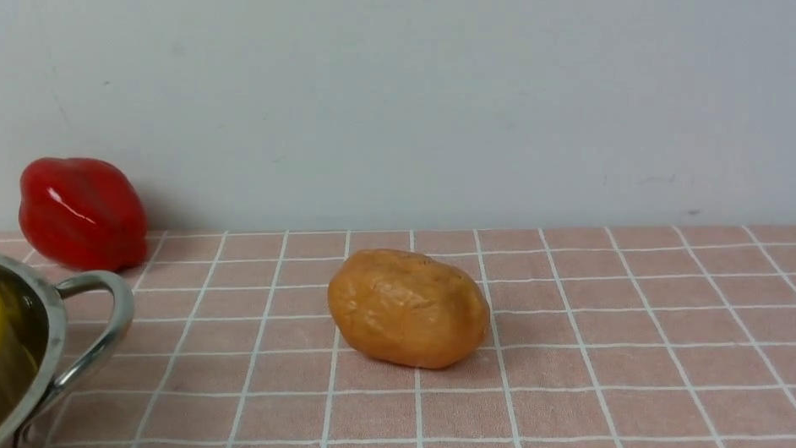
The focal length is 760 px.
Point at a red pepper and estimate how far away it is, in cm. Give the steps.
Location: (82, 210)
Endpoints: (19, 212), (145, 215)
Apparent span = √((145 − 19)² + (215 − 212)²) = 126 px
Physical span ≈ 8.5 cm
Depth = focal length × physical span / apparent span = 760 × 8.5 / 126 = 51.3 cm
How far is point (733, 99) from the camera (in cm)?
52.3
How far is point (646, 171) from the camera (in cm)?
55.7
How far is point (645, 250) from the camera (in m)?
0.533
